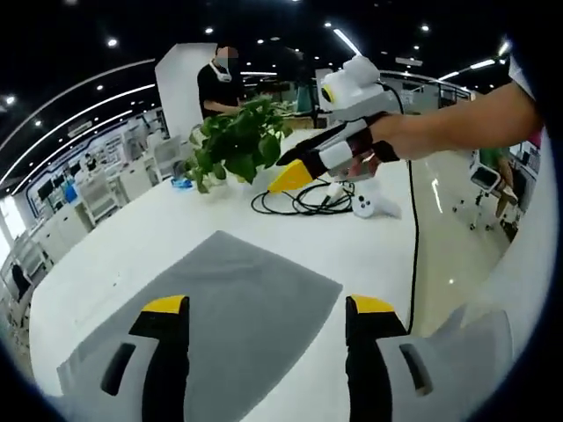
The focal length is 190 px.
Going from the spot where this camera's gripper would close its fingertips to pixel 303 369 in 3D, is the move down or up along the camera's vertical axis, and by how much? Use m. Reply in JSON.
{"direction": "down", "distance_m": 0.162}

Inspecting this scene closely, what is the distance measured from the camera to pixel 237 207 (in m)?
0.569

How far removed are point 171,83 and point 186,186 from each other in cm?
308.3

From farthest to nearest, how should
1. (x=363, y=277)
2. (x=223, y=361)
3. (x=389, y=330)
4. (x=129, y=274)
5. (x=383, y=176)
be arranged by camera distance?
(x=383, y=176) → (x=129, y=274) → (x=363, y=277) → (x=223, y=361) → (x=389, y=330)

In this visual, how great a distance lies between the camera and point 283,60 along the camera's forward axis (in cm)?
134.2

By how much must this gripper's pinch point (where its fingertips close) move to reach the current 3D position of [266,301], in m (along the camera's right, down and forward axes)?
(-0.016, 0.097, 0.175)

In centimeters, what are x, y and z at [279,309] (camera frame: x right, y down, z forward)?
(0.4, 15.5, 28.1)

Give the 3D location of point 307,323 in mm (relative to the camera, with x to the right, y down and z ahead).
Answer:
(47, 167, 254)

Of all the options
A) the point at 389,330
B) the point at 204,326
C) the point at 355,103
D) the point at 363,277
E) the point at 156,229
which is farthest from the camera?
the point at 156,229

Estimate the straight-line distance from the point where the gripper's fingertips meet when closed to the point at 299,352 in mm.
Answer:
175

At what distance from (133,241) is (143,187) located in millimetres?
2383

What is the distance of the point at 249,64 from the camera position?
393.5 cm

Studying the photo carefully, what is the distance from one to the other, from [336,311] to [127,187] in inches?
115.69

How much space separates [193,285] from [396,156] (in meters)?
0.419

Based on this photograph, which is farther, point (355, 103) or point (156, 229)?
point (156, 229)

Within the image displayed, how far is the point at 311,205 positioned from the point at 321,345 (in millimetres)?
352

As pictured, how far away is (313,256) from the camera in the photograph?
1.211ft

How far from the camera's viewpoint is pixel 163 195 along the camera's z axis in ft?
2.568

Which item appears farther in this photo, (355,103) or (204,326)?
(204,326)

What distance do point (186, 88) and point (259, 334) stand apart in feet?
11.121

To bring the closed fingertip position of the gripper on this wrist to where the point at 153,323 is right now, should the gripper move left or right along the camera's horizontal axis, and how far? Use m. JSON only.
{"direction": "left", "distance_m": 0.059}

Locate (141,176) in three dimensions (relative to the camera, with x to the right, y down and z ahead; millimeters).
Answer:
(-2018, -587, 2199)

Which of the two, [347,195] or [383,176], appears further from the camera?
[383,176]

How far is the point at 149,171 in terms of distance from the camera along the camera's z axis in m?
2.307

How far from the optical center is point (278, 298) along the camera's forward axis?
30.0 cm

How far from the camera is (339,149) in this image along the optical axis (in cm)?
17.5

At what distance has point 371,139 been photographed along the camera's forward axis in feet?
0.584
